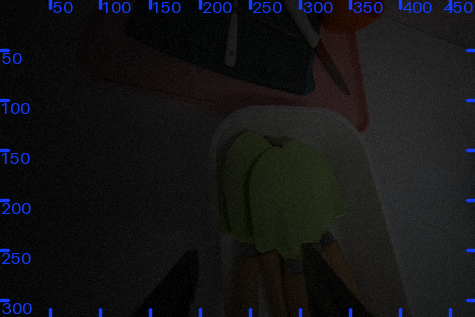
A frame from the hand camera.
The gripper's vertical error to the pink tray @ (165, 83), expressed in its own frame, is 64 millimetres up.
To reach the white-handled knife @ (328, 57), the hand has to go right.
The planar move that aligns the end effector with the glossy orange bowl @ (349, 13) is 147 millimetres right and 145 millimetres up.
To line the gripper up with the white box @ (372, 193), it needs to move 119 millimetres right.
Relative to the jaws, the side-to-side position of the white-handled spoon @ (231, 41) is 27 millimetres left.
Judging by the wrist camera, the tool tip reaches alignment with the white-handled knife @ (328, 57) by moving up.
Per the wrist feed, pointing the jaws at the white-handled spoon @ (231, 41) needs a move up.
